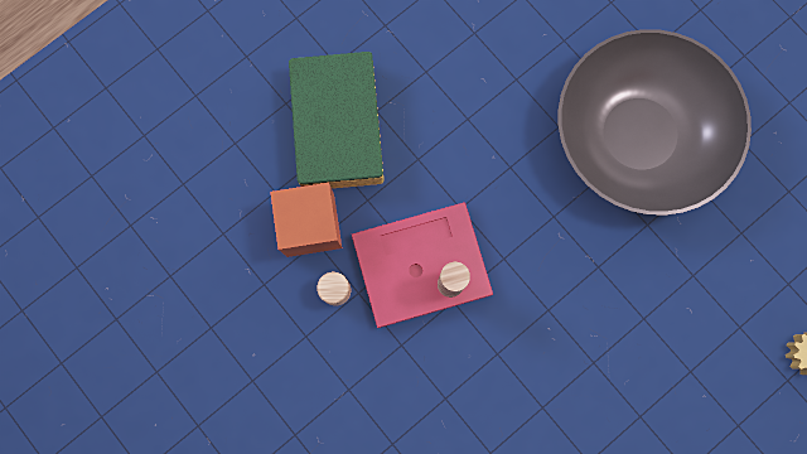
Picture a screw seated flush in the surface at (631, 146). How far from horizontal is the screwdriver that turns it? 90°.
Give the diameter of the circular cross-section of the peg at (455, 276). 2.3 cm.
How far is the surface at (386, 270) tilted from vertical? 90°.
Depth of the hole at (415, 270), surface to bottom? 0.6 cm.
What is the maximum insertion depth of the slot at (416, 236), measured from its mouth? 0.4 cm.
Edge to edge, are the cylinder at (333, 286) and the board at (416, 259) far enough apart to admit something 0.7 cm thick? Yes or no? Yes.
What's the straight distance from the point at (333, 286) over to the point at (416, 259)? 7.6 cm.
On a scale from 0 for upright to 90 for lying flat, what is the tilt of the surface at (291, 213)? 90°.
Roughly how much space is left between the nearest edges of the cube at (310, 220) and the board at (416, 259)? 1.0 cm.
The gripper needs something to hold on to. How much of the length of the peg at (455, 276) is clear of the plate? 6.3 cm.
